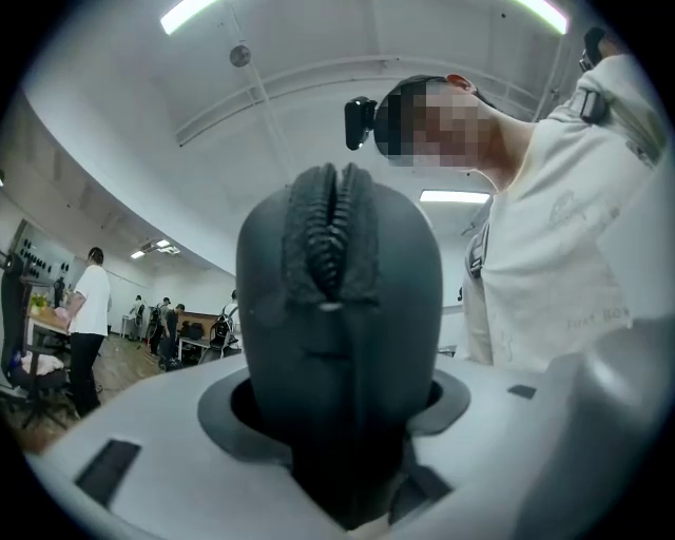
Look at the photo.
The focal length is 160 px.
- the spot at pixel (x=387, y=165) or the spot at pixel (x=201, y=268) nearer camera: spot at pixel (x=387, y=165)
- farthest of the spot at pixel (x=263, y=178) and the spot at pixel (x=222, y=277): spot at pixel (x=222, y=277)
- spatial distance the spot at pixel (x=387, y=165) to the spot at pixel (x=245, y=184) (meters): 2.4
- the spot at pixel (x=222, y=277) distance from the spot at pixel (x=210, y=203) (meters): 2.3
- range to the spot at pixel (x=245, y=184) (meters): 2.4
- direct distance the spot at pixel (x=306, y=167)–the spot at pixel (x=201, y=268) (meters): 4.3
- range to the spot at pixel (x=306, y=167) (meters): 2.2
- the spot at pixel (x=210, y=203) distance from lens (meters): 2.2
